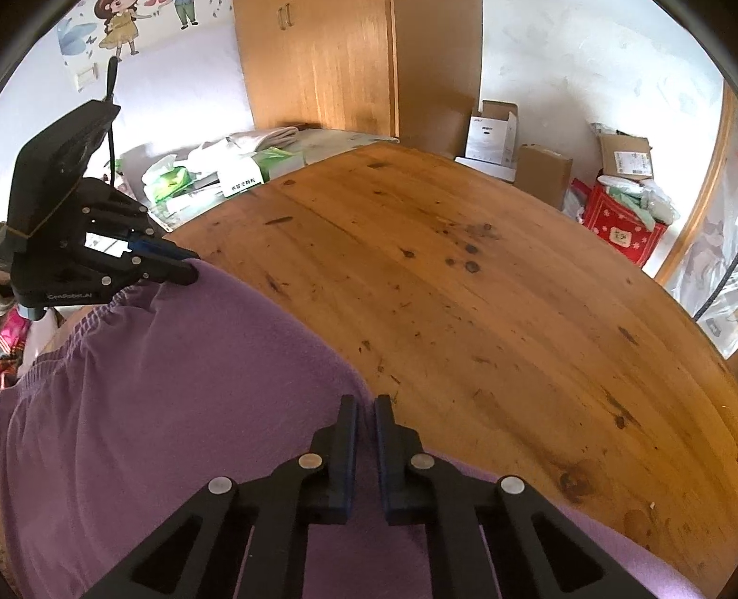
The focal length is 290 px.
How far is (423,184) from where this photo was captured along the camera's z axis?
275mm

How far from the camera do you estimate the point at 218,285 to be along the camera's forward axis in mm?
178

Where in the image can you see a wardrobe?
(322, 66)

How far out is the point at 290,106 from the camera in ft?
2.90

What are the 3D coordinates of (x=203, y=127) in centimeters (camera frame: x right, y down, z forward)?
(-70.7, -77.3, 95.8)

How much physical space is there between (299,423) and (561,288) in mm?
188

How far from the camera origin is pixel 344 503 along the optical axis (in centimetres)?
5.9

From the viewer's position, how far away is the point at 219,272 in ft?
0.60

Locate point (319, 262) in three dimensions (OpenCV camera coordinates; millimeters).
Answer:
(-34, -26, 199)

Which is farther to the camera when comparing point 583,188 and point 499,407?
point 583,188

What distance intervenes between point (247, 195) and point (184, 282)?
146 mm

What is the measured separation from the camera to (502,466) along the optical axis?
104mm

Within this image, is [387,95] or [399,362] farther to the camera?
[387,95]

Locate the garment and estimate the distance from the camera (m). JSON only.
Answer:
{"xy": [179, 398], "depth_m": 0.124}

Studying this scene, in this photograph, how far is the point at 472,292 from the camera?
0.17 m

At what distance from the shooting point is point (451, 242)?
8.21 inches

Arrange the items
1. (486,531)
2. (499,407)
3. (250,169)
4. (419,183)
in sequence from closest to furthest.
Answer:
(486,531)
(499,407)
(419,183)
(250,169)

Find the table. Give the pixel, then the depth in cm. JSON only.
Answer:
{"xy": [464, 303], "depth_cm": 16.8}

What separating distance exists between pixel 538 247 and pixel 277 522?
241 millimetres

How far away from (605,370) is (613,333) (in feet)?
0.12
